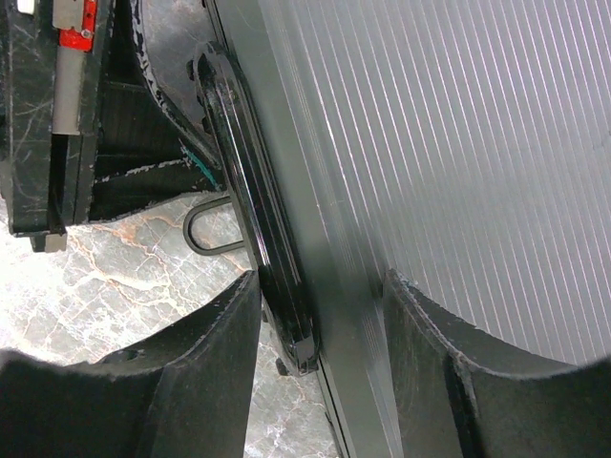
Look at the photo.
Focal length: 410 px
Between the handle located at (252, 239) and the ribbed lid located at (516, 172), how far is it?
Just about 10.8 centimetres.
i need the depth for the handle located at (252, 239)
Approximately 15.0 centimetres.
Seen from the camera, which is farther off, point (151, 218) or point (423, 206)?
Looks like point (151, 218).
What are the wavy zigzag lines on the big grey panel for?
The lines on the big grey panel are straight and parallel, not wavy or zigzag.
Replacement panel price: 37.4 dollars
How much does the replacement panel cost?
The replacement panel costs 37.4 dollars.
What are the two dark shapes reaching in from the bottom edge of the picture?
The gripper's fingers
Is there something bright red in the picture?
Yes, there is a small bright red piece on the dark object at the upper left.
